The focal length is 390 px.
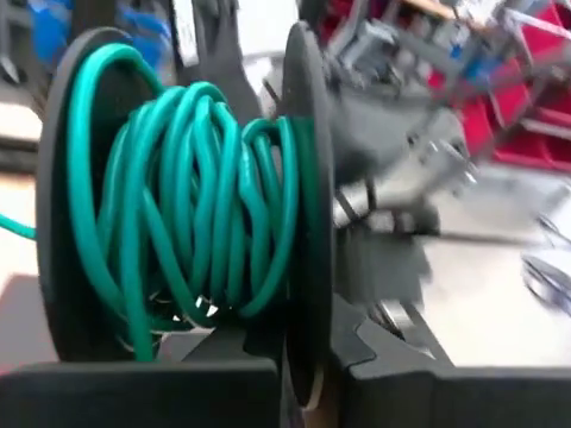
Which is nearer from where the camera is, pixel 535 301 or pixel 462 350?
pixel 462 350

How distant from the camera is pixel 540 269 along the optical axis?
2414mm

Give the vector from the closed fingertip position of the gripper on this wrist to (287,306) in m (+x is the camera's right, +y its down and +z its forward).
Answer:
(0.000, 0.001, -0.024)

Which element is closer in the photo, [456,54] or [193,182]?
[193,182]

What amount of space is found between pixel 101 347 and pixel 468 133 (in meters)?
3.173

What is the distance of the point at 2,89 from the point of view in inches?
74.47

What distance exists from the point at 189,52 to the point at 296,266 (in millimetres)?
225

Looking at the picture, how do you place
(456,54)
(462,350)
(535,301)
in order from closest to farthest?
1. (462,350)
2. (535,301)
3. (456,54)

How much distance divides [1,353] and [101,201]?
261 mm

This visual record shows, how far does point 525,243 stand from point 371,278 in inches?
113.51

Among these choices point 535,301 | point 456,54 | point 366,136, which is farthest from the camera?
point 456,54

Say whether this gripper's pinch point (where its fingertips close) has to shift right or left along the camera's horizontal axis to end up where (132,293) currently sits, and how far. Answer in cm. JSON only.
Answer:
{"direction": "left", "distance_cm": 3.2}

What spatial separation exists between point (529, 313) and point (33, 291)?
89.74 inches

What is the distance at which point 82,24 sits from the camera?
35.7cm

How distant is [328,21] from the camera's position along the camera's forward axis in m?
3.984

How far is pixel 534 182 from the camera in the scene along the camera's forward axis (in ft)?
11.864

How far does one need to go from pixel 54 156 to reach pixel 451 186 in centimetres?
318.7

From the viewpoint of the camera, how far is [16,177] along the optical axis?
463 mm

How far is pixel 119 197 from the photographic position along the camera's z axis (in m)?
0.080

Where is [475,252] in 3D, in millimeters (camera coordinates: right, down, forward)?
(1088, 225, 2329)

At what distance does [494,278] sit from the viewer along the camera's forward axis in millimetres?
2175

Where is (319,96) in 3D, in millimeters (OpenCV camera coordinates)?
(6, -22, 72)

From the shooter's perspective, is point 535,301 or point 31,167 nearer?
point 31,167

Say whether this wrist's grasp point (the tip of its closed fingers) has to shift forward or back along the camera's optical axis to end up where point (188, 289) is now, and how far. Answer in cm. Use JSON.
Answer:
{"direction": "back", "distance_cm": 2.7}

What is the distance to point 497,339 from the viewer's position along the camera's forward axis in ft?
5.847

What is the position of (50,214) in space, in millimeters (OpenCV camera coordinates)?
(-43, 0, 67)

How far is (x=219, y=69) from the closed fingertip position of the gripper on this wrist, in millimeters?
200
